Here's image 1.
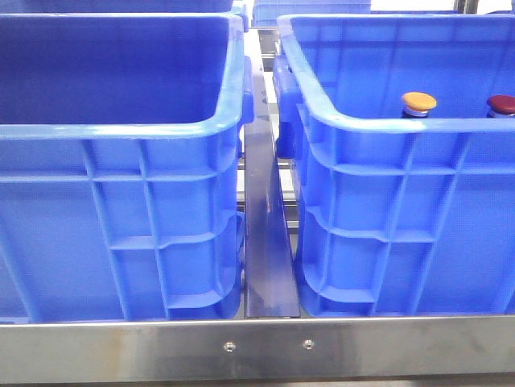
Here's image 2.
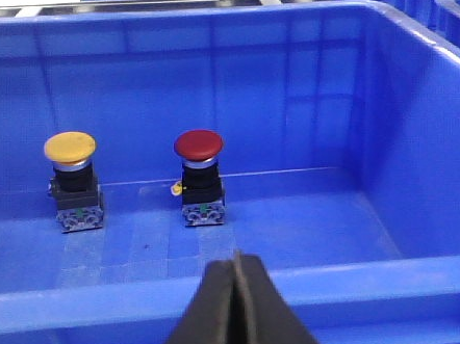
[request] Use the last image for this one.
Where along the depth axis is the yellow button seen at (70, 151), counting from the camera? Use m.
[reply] 0.38 m.
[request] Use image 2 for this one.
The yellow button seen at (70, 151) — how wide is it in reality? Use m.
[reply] 0.04 m.
